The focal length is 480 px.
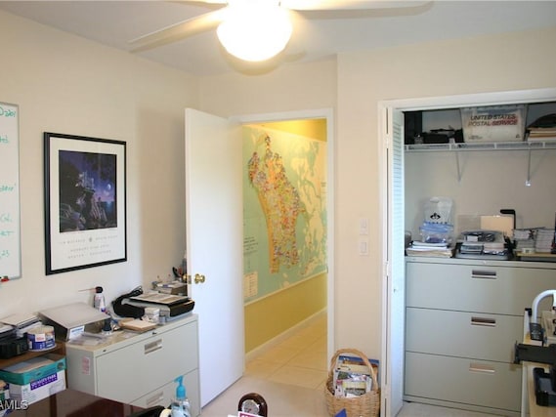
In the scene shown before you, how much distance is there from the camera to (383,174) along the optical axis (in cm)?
303

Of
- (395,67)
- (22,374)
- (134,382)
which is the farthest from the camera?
(395,67)

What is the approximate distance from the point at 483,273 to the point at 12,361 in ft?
9.44

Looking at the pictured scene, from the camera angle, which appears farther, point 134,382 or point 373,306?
point 373,306

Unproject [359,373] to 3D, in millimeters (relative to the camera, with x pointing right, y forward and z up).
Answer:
(526, 3120, -1072)

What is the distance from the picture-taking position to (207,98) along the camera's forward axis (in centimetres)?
390

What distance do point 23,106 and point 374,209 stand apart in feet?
7.20

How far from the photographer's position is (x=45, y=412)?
1.71m

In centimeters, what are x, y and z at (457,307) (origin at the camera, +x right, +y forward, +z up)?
(126, 338, -69)

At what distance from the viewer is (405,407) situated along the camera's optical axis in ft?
11.2

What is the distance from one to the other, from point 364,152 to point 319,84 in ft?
2.11

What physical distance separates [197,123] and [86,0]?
1.12 meters

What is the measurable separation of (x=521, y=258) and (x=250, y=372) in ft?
7.42

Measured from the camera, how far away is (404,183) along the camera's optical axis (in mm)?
3718

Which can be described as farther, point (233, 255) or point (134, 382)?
point (233, 255)

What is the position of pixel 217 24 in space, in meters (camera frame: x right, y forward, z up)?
(-0.24, 1.90, 0.73)

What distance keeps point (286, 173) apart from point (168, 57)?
184 cm

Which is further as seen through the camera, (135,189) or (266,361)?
(266,361)

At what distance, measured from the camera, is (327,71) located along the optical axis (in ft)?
11.4

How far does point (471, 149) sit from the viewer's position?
3.72 m

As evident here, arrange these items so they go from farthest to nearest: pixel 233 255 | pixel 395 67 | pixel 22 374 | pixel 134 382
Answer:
pixel 233 255 > pixel 395 67 > pixel 134 382 > pixel 22 374

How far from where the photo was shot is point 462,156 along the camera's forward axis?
3.78m

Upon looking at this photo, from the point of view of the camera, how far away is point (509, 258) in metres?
3.32
